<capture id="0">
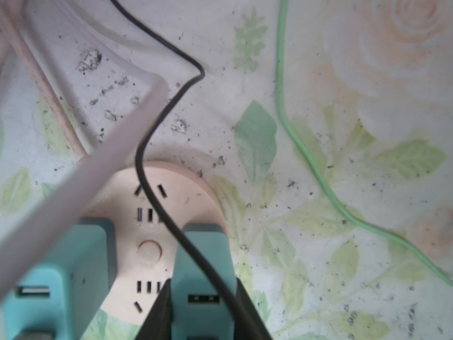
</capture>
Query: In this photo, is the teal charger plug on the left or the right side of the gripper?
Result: left
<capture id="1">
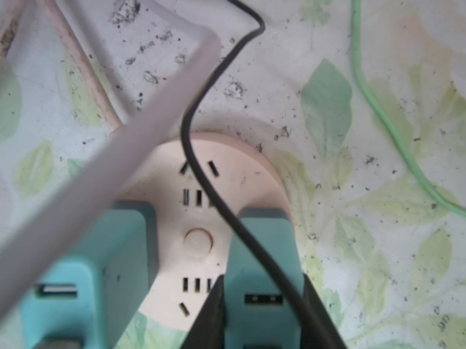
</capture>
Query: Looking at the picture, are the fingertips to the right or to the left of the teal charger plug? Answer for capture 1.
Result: right
